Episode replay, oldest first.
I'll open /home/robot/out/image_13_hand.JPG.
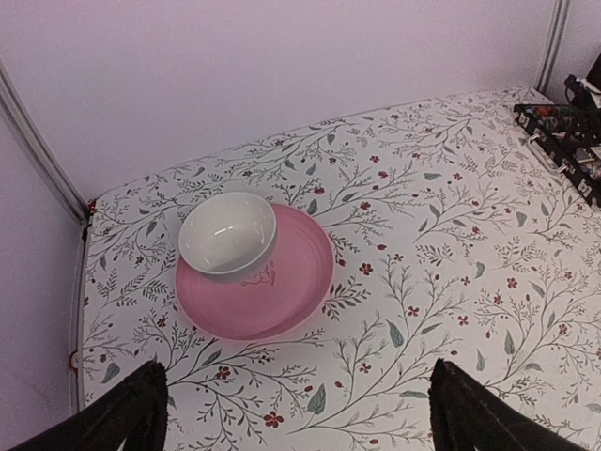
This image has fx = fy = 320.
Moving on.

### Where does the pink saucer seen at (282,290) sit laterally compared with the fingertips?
left by 1.9cm

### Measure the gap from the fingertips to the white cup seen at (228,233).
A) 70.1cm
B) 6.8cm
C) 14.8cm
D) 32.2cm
D)

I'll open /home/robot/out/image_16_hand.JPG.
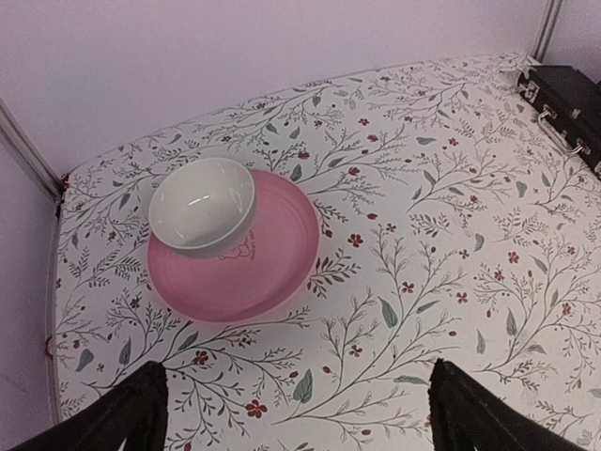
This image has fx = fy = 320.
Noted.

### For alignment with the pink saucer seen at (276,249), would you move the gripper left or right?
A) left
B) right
A)

